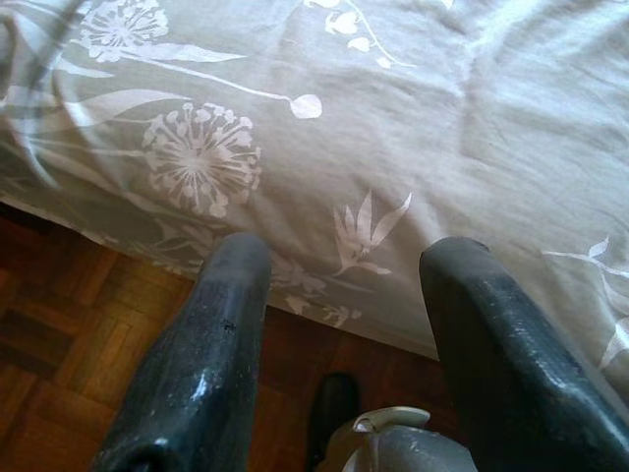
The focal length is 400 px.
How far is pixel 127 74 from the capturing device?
0.28 metres

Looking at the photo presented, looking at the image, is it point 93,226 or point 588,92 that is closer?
point 588,92

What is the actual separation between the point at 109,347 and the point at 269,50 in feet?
1.95

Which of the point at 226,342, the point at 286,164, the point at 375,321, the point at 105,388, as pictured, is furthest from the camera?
the point at 105,388

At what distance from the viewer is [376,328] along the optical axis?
37.2 cm

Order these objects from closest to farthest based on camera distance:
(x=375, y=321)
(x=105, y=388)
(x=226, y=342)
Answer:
1. (x=226, y=342)
2. (x=375, y=321)
3. (x=105, y=388)

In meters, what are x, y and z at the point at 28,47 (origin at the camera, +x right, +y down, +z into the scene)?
(-0.203, -0.135, 0.284)

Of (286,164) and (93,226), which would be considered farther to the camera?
(93,226)

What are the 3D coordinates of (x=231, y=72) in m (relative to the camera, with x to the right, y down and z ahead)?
(-0.058, -0.117, 0.284)

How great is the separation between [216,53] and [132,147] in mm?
92

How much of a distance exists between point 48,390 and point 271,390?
36.9cm

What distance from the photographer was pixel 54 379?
66.0 cm

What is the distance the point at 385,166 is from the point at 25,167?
28.2cm

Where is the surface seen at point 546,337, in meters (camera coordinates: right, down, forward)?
(0.036, 0.016, 0.060)

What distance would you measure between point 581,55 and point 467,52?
0.09 metres

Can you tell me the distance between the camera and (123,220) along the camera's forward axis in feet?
1.14

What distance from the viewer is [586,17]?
0.30 metres

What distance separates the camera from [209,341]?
0.194 ft

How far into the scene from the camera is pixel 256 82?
0.28 metres

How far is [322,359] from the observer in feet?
2.21

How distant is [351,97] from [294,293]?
7.98 inches

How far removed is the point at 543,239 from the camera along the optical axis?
0.861 ft

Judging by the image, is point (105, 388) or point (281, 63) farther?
point (105, 388)
